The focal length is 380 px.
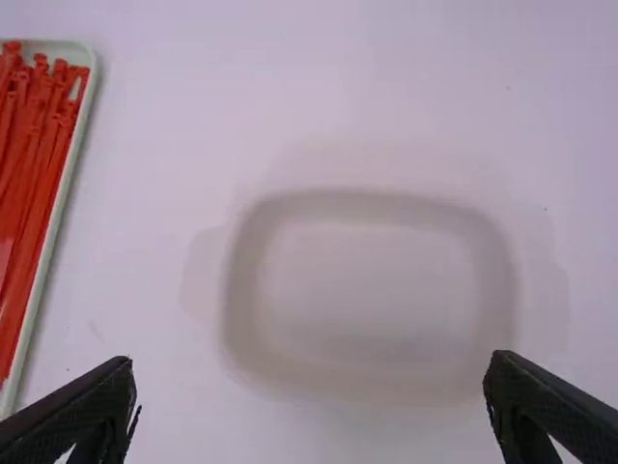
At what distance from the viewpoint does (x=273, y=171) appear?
30.6 centimetres

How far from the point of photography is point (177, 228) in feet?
0.99

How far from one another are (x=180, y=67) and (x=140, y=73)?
0.122 feet

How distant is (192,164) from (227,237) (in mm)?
96

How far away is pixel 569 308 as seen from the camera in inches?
10.28

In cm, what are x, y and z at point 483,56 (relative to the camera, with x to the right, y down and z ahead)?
(14.5, -15.1, 31.5)

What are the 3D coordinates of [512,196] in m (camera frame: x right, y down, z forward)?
(0.153, -0.030, 0.284)

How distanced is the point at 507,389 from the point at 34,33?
47.6cm

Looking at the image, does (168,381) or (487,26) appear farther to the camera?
(487,26)

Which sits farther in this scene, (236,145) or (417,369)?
(236,145)

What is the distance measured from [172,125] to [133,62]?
0.08 meters

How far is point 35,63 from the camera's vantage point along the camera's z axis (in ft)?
1.15

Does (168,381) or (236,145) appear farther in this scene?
(236,145)

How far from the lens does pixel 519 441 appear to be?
0.08 metres

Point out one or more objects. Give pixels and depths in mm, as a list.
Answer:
- dish [366, 280]: 277 mm

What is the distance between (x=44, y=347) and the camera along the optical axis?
0.943 ft

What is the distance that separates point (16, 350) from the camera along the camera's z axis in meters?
0.28

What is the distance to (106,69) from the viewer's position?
0.34 meters
